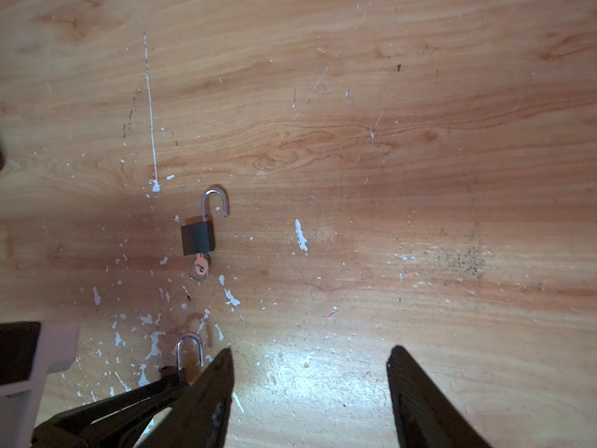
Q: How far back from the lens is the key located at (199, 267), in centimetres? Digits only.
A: 26.4
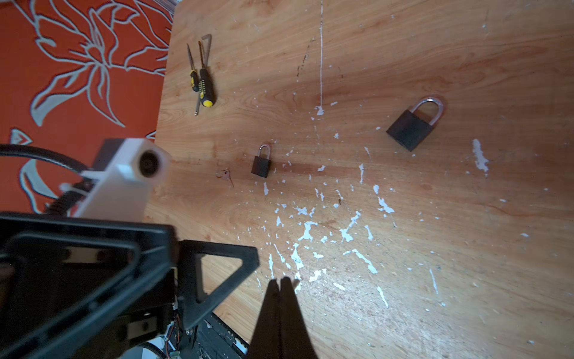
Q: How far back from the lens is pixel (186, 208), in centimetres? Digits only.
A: 47.4
